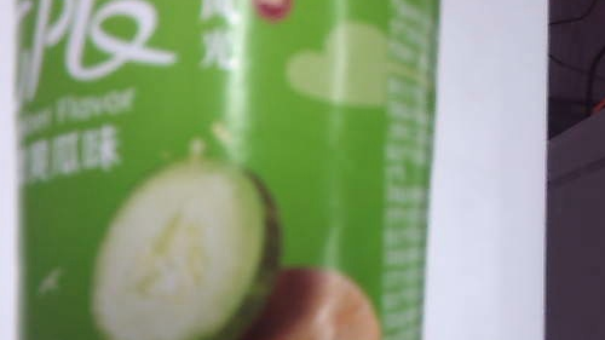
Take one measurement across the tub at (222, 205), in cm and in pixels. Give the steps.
Physical span ~ 5.3 cm
Edge pixels: (21, 215), (426, 219)
Span in pixels = sqrt((426 - 21)**2 + (219 - 215)**2) = 405 px
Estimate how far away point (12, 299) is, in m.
0.26
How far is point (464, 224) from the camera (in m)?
0.28
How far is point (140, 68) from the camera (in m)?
0.06
